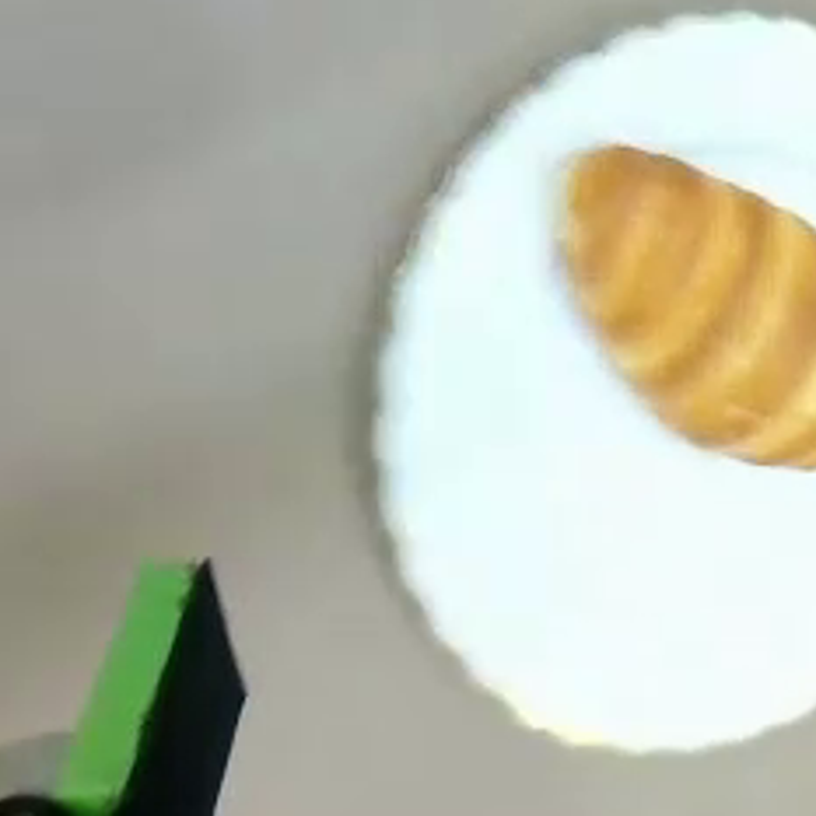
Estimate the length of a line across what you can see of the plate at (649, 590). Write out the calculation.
Actual size ≈ 22.3 cm
Edges: (648, 752), (746, 17)
Size in the image = √((746 - 648)² + (752 - 17)²) = 742 px
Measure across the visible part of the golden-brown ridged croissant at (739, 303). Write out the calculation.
Actual size ≈ 6.7 cm
Edges: (644, 399), (815, 228)
Size in the image = √((815 - 644)² + (399 - 228)²) = 242 px
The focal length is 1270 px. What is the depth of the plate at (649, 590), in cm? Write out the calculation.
Distance from the camera = focal length × actual size / size in the image = 1270 × 22.3 / 742 = 38.2 cm
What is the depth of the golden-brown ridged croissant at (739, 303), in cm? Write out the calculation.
Distance from the camera = focal length × actual size / size in the image = 1270 × 6.7 / 242 = 35.2 cm
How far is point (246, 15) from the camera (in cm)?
32.3
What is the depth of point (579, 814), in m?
0.37
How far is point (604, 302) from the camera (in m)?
0.34
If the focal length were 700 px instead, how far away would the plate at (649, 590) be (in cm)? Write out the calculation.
Distance from the camera = focal length × actual size / size in the image = 700 × 22.3 / 742 = 21.0 cm
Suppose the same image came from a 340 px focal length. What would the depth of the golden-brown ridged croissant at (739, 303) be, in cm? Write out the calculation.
Distance from the camera = focal length × actual size / size in the image = 340 × 6.7 / 242 = 9.4 cm
